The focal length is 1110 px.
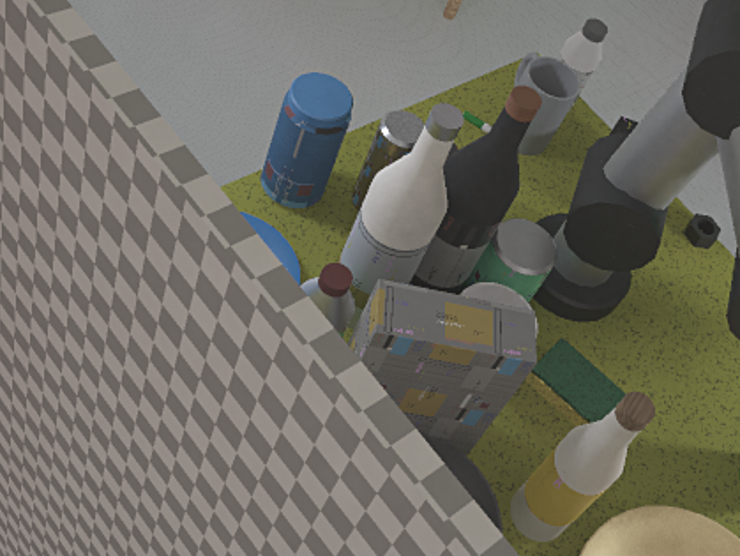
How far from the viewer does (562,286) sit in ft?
4.081

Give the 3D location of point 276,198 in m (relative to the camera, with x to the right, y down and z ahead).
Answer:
(-0.102, -0.088, 1.237)

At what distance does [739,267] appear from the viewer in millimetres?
1059

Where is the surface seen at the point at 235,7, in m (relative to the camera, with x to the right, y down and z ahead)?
(-0.275, -0.559, 2.321)

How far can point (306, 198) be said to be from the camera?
1233 mm

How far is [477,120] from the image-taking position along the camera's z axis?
1.394 meters

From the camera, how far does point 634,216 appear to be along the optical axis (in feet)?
3.676

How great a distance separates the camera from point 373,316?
972 millimetres

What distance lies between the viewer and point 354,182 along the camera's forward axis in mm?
1295

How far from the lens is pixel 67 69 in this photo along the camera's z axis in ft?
2.074

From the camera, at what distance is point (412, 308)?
975 millimetres
